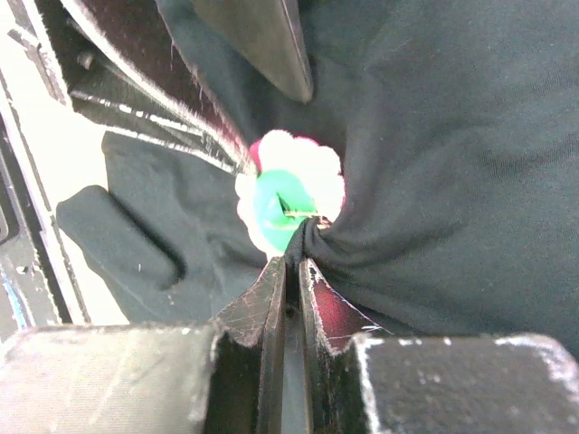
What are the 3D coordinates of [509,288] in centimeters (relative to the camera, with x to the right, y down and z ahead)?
(9.6, 3.0, 15.8)

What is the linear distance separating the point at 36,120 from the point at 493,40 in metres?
0.349

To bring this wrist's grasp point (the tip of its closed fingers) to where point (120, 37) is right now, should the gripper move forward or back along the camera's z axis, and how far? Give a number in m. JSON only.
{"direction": "back", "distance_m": 0.060}

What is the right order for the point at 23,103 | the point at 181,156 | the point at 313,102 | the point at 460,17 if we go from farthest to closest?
the point at 23,103, the point at 181,156, the point at 313,102, the point at 460,17

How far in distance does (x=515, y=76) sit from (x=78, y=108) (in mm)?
177

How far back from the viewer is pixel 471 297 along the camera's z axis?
164 millimetres

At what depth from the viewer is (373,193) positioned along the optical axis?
6.47 inches

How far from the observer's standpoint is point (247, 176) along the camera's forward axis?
173mm

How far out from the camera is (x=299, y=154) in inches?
6.40

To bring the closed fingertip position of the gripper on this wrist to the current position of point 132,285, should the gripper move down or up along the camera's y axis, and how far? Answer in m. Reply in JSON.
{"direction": "down", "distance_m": 0.027}

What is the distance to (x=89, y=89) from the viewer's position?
127mm

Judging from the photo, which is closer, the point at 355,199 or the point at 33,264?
the point at 355,199

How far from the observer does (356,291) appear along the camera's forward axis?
0.180 meters

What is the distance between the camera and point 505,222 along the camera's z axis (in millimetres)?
158

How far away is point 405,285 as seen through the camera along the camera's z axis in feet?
0.572

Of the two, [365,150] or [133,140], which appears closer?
[365,150]

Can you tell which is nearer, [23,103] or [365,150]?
[365,150]

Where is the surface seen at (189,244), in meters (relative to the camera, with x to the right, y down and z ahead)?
(-0.072, 0.015, 0.238)

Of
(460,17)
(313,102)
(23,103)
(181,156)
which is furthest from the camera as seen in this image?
(23,103)

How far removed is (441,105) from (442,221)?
0.176ft

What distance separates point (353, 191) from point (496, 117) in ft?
0.228

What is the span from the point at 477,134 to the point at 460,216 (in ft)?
0.123

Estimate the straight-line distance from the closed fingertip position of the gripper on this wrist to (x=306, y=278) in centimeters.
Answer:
3.4

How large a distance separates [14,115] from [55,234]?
116mm

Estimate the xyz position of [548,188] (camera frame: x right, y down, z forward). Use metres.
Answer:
(0.107, -0.015, 0.150)

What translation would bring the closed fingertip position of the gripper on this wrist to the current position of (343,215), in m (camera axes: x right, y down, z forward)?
(0.022, -0.021, 0.010)

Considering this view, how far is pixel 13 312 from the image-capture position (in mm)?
358
